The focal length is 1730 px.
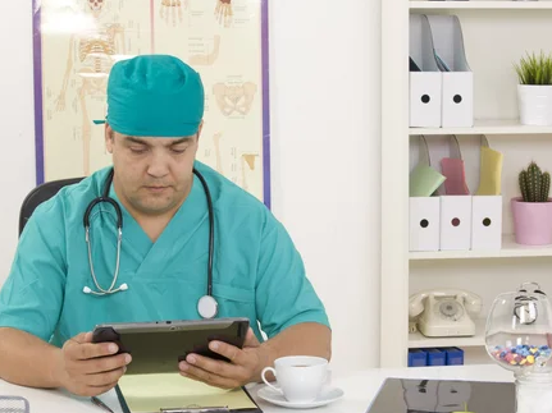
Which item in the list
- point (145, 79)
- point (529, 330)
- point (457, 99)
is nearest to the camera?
point (529, 330)

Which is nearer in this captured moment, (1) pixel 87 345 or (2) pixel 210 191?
(1) pixel 87 345

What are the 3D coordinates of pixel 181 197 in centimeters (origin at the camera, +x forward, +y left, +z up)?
(360, 20, 2)

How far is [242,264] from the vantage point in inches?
144

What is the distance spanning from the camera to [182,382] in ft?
10.8

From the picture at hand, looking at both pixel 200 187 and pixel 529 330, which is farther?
pixel 200 187

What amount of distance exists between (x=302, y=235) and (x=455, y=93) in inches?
27.2

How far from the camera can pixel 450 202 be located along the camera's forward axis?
17.0ft

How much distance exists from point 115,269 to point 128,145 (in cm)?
26

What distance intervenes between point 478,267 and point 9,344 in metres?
2.62

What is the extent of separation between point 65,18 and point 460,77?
1193 mm

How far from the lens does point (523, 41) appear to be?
18.1 ft

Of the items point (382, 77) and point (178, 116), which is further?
point (382, 77)

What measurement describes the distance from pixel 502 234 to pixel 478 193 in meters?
0.24

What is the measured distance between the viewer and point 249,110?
532 centimetres

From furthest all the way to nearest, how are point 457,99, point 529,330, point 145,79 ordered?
point 457,99
point 145,79
point 529,330

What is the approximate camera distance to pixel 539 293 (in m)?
2.93

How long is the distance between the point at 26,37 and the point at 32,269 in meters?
1.84

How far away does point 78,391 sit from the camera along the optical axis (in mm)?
3089

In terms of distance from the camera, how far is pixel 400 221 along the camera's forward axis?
16.9ft

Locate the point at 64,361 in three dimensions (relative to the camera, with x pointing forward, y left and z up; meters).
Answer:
(3.06, 0.37, -0.27)

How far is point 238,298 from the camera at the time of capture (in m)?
3.64

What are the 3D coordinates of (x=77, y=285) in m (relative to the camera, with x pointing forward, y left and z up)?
(3.54, 0.41, -0.16)
